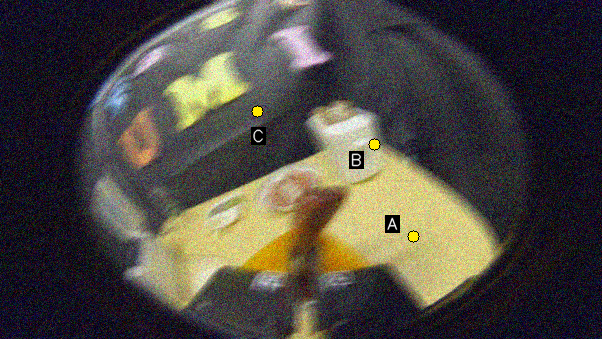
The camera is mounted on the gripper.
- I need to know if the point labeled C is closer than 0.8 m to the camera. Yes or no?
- Yes
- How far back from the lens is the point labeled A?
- Roughly 0.193 m
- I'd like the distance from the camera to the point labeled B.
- Roughly 0.314 m
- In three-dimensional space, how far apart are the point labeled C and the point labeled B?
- Roughly 0.484 m
